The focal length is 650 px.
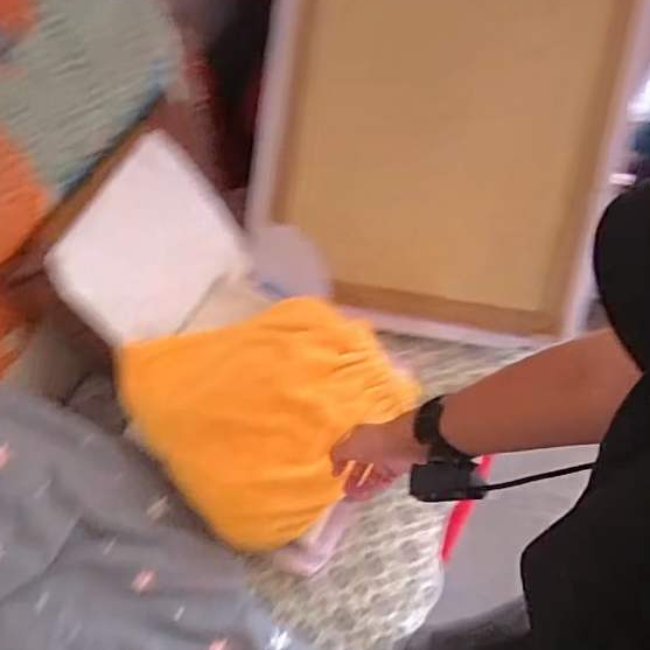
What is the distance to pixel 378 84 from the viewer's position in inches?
42.98

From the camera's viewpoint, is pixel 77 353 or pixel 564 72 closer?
pixel 77 353

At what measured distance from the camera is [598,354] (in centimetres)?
42.4

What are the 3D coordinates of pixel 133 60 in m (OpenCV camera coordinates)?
(-0.282, -0.381, 0.993)

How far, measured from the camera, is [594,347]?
0.430 meters

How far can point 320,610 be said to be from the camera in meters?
0.911

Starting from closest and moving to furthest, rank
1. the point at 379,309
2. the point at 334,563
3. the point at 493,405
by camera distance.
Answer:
the point at 493,405, the point at 334,563, the point at 379,309

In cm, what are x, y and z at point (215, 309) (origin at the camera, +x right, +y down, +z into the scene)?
(-18.3, -2.2, 108.0)

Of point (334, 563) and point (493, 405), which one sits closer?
point (493, 405)

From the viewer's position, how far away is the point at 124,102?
3.224ft

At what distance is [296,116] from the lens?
3.720ft

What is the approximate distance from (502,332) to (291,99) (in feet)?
1.689

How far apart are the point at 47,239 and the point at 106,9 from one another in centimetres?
32.9

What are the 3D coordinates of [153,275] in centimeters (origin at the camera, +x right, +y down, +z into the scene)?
(-26.7, -7.3, 101.1)

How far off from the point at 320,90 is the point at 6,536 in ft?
2.678

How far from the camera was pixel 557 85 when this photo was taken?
1155 mm

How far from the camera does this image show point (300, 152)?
1.173 metres

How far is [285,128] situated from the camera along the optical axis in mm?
1153

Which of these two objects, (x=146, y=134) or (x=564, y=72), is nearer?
(x=146, y=134)

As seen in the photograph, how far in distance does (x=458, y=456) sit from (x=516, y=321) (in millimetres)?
577

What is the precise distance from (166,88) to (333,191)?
1.096ft

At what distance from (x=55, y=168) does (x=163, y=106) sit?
0.222 m

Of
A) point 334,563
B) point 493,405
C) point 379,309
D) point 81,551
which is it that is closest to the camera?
point 493,405
